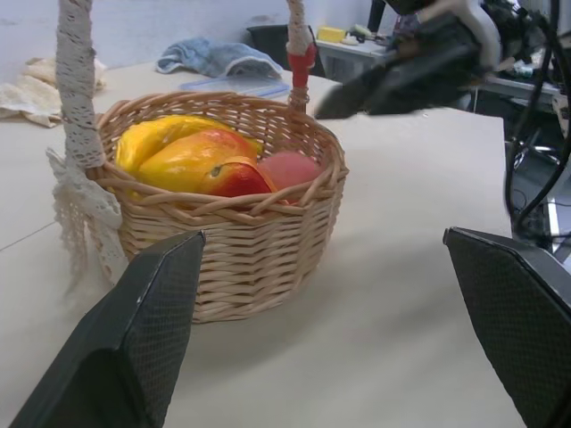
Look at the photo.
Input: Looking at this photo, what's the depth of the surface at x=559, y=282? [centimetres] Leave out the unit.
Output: 6.4
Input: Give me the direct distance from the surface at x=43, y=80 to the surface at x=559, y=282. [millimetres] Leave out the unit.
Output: 727
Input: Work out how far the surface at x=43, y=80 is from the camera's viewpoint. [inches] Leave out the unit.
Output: 22.8
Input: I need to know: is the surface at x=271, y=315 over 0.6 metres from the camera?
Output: no
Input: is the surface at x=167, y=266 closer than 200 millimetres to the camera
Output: yes
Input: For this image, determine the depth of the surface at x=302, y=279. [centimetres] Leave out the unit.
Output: 25.6
